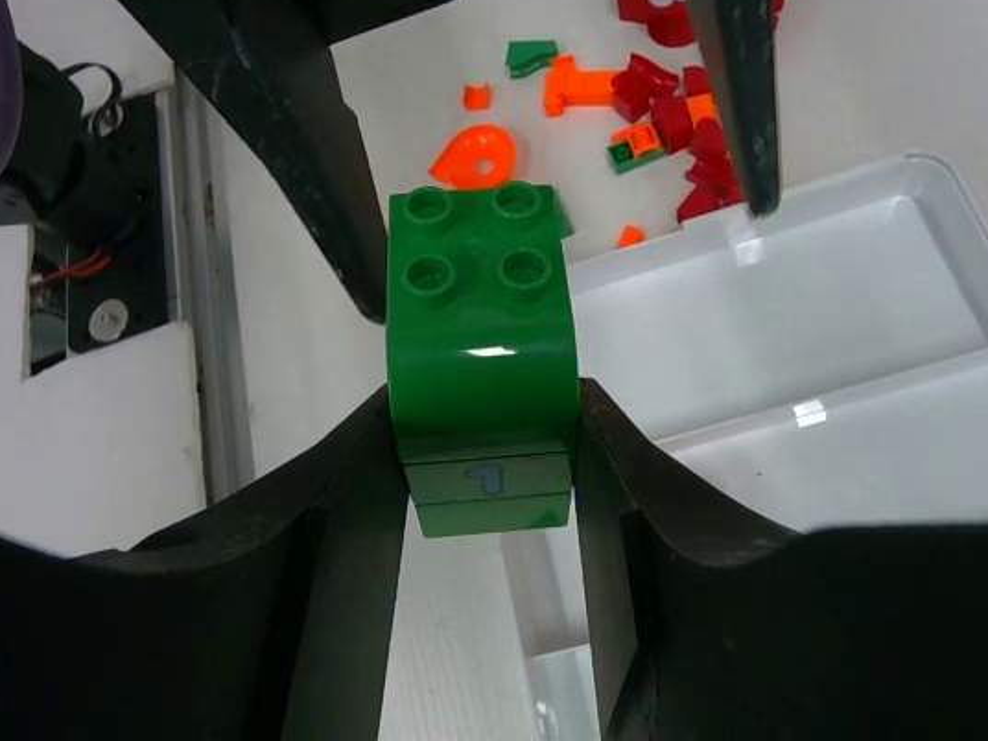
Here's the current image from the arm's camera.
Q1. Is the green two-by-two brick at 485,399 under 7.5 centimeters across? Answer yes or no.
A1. yes

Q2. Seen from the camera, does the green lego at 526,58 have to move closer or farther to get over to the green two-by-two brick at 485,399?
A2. closer

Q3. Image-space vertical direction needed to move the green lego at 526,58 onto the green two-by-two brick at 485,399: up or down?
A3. down

